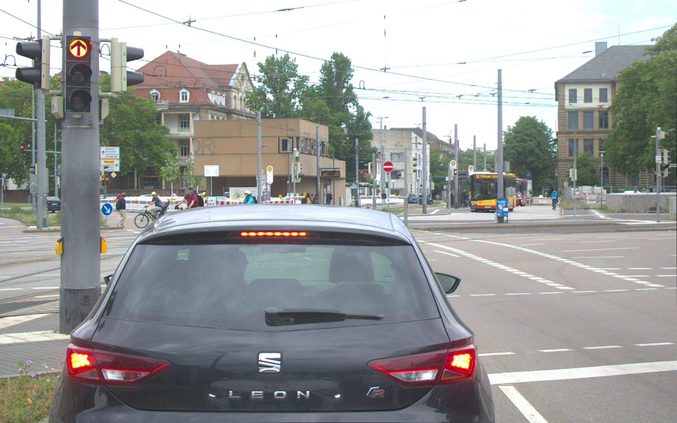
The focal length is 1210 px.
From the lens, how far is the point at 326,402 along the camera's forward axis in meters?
4.17

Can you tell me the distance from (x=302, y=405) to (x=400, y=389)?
0.38 m

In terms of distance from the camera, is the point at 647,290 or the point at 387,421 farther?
the point at 647,290

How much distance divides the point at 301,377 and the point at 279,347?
0.13m

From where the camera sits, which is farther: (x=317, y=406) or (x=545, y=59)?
(x=545, y=59)

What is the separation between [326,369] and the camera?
13.8ft

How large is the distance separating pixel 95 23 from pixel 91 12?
12 cm

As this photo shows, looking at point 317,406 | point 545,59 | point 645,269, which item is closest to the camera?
point 317,406

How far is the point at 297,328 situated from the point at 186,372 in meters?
0.41

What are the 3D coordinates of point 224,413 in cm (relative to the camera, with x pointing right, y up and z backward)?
(-39, -71, -418)

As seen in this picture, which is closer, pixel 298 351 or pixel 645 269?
pixel 298 351

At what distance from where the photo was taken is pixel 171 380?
166 inches

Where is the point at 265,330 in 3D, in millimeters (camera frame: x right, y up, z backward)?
(-246, -423, -4181)

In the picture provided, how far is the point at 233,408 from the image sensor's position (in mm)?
4105

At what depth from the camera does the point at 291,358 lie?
418 centimetres

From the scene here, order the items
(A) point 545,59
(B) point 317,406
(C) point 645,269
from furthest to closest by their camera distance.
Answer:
(A) point 545,59 > (C) point 645,269 > (B) point 317,406

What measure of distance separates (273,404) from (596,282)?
61.1 feet

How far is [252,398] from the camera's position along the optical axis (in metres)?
4.16

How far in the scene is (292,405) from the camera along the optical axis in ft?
13.7

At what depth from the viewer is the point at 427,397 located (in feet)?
14.2

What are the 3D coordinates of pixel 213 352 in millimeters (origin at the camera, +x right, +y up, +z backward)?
(-428, -505, -4226)

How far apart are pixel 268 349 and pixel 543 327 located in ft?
34.7

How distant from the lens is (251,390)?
4.12 m
